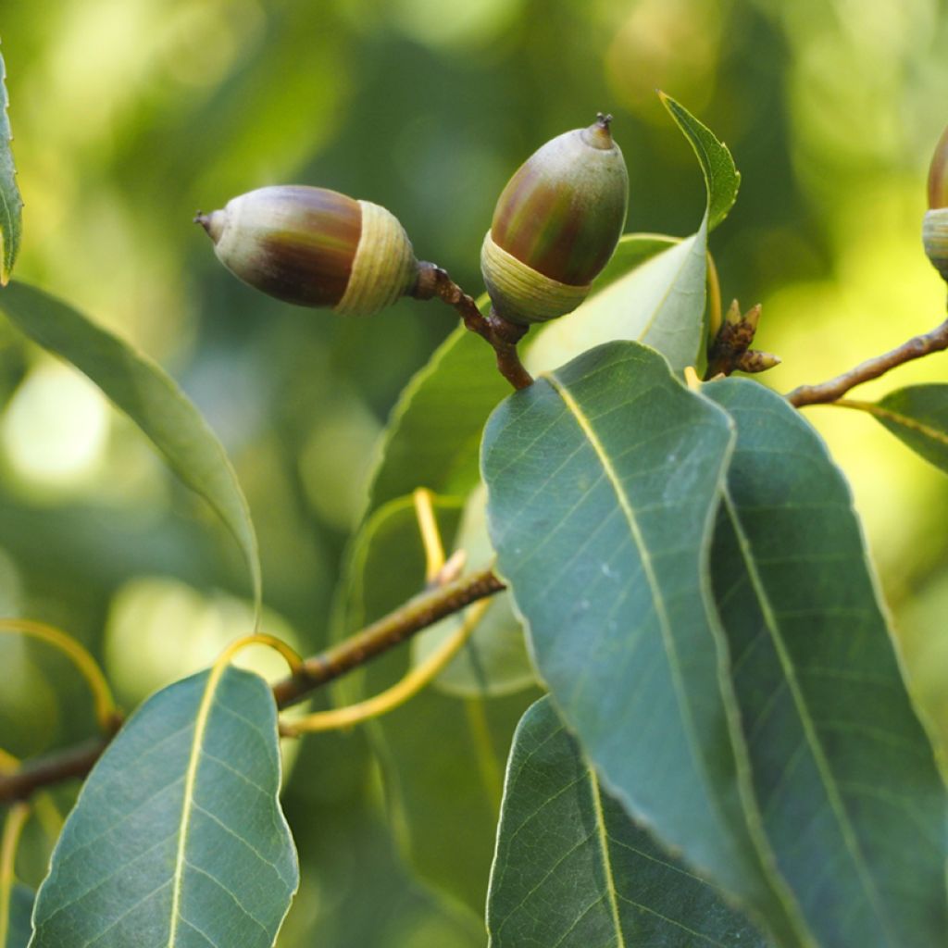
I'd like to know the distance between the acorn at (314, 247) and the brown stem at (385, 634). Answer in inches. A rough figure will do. Approx. 2 in
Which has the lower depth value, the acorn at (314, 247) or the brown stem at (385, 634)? The acorn
